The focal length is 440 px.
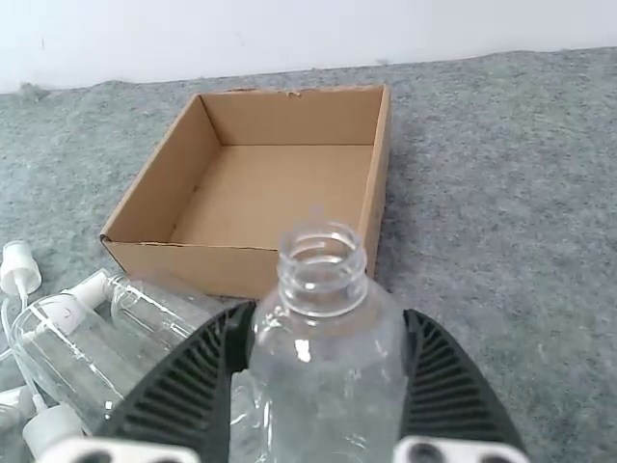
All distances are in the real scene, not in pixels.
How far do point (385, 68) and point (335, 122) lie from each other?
0.142 m

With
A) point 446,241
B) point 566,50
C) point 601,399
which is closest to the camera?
point 601,399

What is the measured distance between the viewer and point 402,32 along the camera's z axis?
0.468 meters

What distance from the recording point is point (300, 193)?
362 mm

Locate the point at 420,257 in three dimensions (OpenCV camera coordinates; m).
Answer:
(0.083, 0.020, 0.311)

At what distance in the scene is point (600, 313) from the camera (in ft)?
0.842

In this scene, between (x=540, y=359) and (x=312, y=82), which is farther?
(x=312, y=82)

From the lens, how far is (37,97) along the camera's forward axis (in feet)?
1.932

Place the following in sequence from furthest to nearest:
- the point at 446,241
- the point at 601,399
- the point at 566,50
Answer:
the point at 566,50
the point at 446,241
the point at 601,399

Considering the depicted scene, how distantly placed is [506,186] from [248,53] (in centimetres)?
33.6

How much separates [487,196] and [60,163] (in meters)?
0.422

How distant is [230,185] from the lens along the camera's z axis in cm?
38.6

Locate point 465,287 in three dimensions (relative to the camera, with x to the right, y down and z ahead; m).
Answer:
(0.106, 0.039, 0.288)

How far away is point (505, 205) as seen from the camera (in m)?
0.322

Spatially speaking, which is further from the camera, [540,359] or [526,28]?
[526,28]

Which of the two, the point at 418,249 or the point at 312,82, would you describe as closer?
the point at 418,249

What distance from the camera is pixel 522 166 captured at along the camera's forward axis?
1.130 feet

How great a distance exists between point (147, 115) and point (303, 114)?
0.724 ft

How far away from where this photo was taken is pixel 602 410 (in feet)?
0.735

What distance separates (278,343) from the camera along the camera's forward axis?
0.115m

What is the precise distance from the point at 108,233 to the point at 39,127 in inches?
13.27

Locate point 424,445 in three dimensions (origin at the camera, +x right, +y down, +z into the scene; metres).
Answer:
(0.021, 0.037, 0.076)

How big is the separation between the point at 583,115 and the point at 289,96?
246mm
